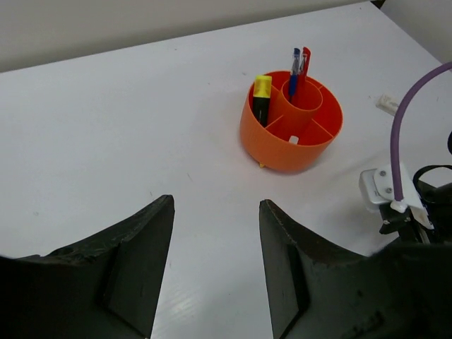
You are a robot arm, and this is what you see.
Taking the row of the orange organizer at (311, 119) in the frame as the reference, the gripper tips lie below it.
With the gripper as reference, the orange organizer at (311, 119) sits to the right.
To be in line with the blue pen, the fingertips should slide 10.1 cm right.
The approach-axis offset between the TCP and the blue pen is 28.2 cm.
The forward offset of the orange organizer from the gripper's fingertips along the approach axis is 23.6 cm.
